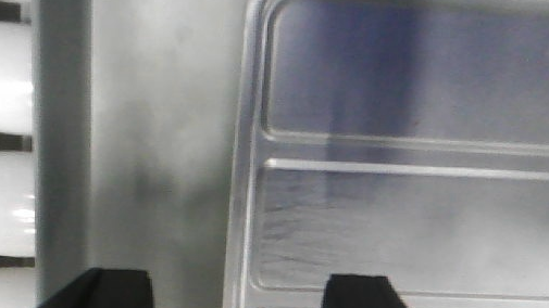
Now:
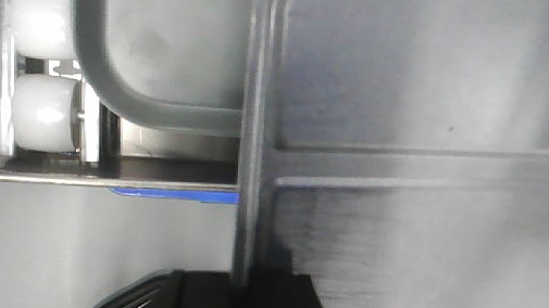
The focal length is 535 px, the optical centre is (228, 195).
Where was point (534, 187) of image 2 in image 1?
[498, 211]
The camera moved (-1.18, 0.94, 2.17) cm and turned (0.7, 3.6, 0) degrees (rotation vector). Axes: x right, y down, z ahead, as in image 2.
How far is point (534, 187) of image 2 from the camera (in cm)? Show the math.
Same point in image 1: (498, 211)
Lens distortion: small
Without the rotation = (498, 211) rotated by (-0.7, -3.6, 0) degrees = (457, 217)
Parallax in x = 457 - 534 = -77 px
Pixels from centre = 457 - 228 = 229 px
Depth = (focal length * move right - pixels from centre * move ahead) / parallax = (535 * (-1.18) - 229 * 2.17) / (-77) = (-631.3 - 496.93) / (-77) = -1128.23 / (-77) = 14.7 cm
